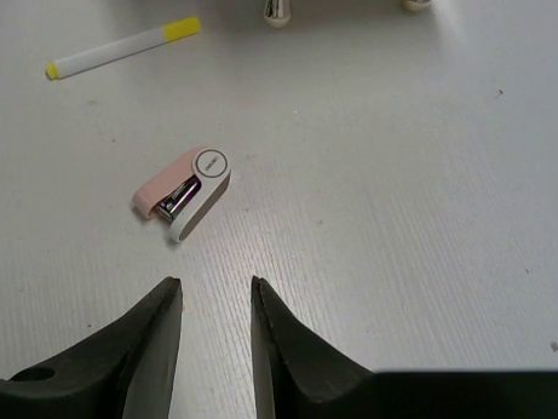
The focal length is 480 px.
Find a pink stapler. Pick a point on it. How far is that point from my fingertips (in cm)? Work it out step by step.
Where the fingertips would meet: at (214, 290), depth: about 14.9 cm
Pink stapler: at (182, 193), depth: about 31.4 cm
Forward = object depth - fingertip depth = 31.4 - 14.9 = 16.5 cm
Right of the fingertips: about -2.9 cm
Down from the fingertips: about -4.6 cm
Total distance = sqrt(forward^2 + right^2 + down^2) = sqrt(16.5^2 + (-2.9)^2 + (-4.6)^2) = 17.4 cm
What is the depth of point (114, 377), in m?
0.076
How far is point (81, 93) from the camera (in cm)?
35.2
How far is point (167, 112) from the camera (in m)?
0.355
